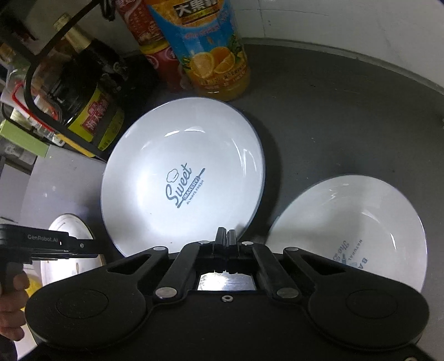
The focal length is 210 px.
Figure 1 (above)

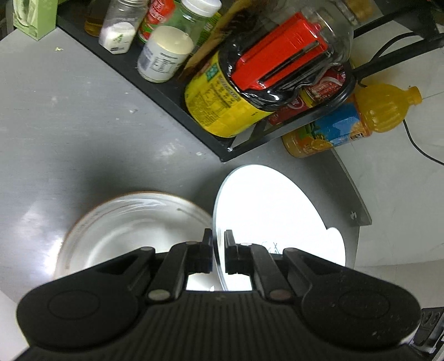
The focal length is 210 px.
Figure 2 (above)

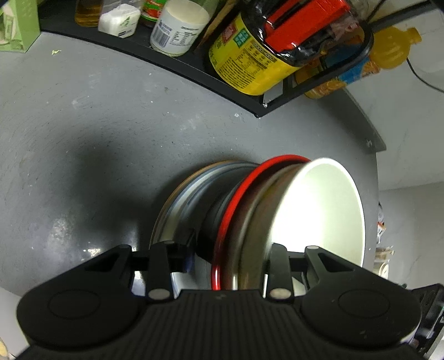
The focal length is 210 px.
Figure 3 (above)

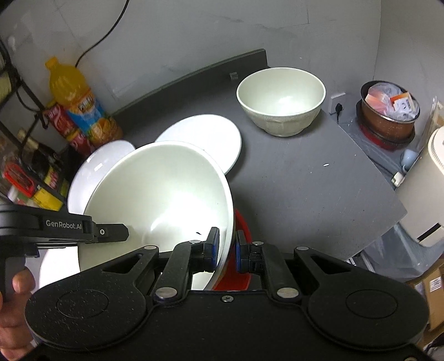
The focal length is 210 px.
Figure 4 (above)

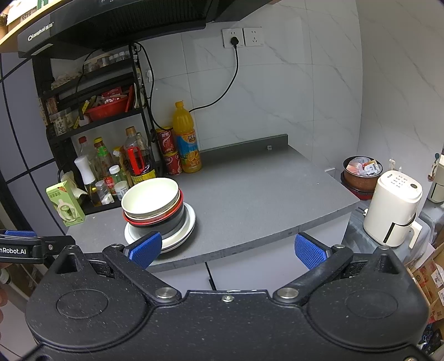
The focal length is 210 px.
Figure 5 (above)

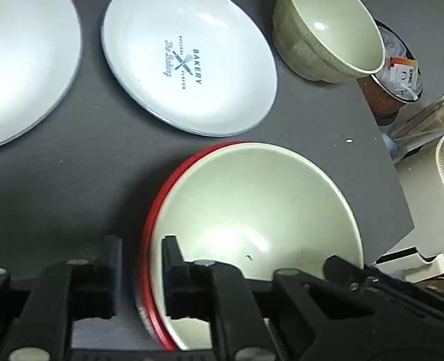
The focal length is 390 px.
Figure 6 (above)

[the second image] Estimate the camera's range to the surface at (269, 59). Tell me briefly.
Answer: Depth: 14.9 cm.
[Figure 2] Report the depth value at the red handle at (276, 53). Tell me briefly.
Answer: Depth: 14.2 cm.
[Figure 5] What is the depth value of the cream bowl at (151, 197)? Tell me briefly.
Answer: Somewhere near 52.3 cm.
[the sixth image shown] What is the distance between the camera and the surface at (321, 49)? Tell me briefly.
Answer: The camera is 36.0 cm from the surface at (321, 49).
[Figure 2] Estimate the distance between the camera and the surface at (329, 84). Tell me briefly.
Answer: Depth: 26.3 cm.
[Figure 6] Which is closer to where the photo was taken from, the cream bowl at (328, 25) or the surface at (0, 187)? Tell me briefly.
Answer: Looks like the surface at (0, 187).
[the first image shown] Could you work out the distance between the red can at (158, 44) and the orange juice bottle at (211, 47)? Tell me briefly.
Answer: 8.2 cm
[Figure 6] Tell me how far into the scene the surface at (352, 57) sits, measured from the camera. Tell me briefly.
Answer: Approximately 43.9 cm.
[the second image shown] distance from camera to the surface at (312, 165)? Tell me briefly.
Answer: It's about 44.3 cm away.
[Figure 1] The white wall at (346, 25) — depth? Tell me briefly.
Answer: That's 15.5 cm.
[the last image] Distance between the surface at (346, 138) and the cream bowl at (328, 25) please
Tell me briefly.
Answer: Straight line: 14.3 cm.
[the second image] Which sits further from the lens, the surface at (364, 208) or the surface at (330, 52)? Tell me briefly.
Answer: The surface at (364, 208) is deeper.
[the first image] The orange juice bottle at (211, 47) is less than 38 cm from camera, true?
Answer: Yes.
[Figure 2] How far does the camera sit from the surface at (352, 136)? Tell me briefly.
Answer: Roughly 28.8 cm.
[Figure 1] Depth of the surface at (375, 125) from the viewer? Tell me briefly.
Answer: 20.3 cm, roughly.
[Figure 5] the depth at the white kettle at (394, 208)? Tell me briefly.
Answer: Looks like 55.4 cm.
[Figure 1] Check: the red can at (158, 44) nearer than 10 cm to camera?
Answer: No.
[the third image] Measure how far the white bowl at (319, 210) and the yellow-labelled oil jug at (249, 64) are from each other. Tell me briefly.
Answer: Approximately 16.9 cm.
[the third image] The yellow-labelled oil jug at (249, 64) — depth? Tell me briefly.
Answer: It's about 19.4 cm away.
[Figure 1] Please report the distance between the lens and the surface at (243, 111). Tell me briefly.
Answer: 25.3 cm from the camera.
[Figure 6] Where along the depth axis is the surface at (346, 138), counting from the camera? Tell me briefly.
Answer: Approximately 44.4 cm.
